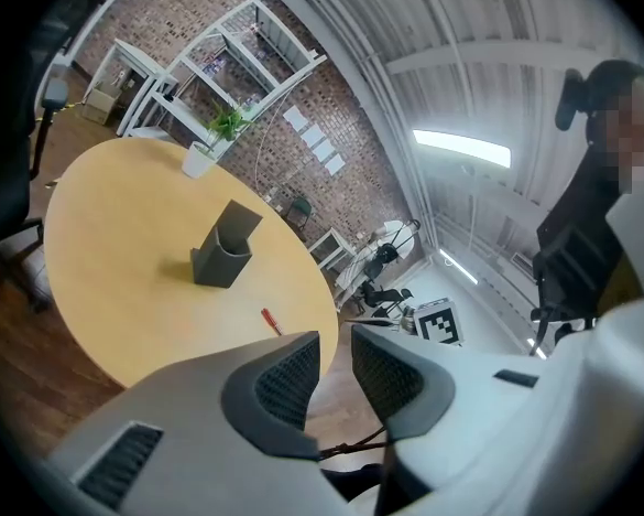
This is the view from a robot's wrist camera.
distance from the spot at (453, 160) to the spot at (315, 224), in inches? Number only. 85.9
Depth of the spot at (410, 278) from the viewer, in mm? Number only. 4236
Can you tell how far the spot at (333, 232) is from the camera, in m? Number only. 2.582
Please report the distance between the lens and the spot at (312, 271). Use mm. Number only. 764
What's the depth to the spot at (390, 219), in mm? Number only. 3019
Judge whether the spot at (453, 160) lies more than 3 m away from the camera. no
